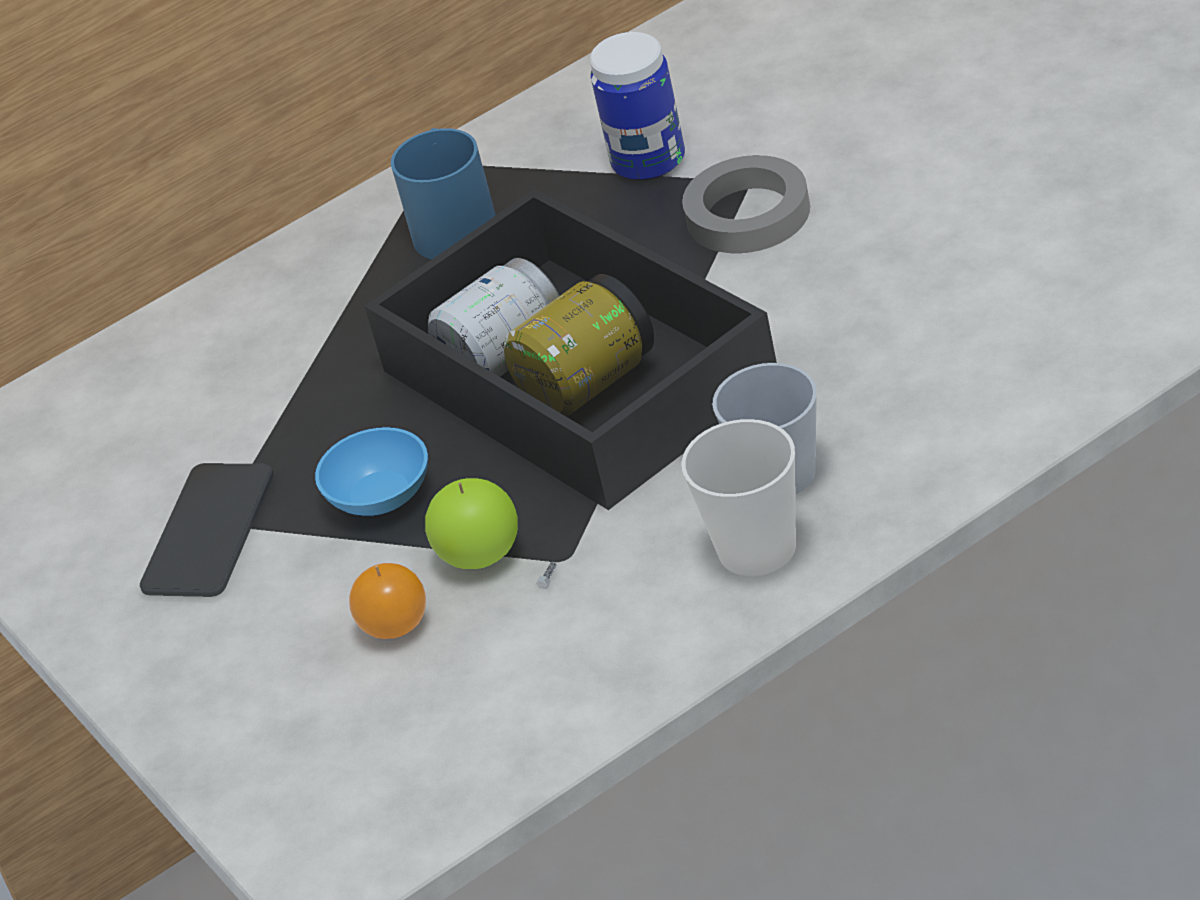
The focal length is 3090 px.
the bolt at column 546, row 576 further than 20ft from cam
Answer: no
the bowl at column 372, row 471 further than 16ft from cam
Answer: no
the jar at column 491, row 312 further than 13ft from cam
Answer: no
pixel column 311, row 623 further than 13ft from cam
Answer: no
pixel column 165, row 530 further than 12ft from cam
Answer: no
